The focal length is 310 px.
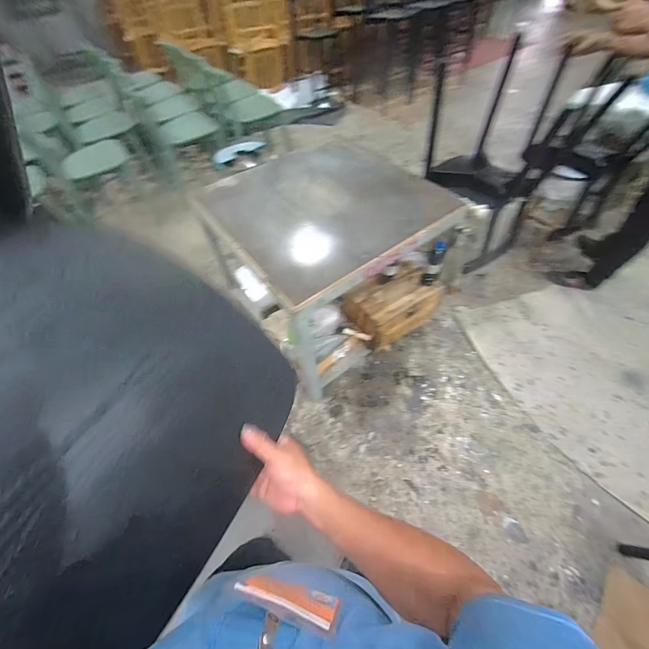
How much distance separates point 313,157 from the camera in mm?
1522

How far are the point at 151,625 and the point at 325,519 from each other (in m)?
0.197

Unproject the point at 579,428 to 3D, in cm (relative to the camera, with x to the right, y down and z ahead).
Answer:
(112.5, 45.9, 134.9)

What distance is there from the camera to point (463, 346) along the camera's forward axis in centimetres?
156.9

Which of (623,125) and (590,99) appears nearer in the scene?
(623,125)

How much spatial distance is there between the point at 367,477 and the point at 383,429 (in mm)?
212

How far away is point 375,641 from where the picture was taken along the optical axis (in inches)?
8.85

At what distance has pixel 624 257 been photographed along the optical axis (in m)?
1.528

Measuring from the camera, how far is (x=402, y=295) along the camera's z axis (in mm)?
1291

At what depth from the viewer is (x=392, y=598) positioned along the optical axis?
33.9 cm

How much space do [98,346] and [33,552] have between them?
185mm

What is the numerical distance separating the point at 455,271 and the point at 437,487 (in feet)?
3.334

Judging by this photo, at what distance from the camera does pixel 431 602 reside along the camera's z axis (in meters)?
0.320

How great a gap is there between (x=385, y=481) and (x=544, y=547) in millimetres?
585

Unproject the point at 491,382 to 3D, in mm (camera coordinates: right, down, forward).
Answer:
(786, 272, 1439)

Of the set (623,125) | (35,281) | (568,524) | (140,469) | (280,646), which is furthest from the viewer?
(623,125)

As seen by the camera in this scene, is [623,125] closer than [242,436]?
No

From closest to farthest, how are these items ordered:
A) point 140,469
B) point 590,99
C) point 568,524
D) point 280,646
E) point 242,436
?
point 280,646, point 140,469, point 242,436, point 568,524, point 590,99

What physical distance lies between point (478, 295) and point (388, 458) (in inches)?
40.35

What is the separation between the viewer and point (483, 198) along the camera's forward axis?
1337 millimetres

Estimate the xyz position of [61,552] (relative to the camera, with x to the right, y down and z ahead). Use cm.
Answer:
(-23.9, 20.8, 27.9)

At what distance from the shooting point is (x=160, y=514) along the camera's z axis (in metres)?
0.342

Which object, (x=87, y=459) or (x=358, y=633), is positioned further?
(x=87, y=459)
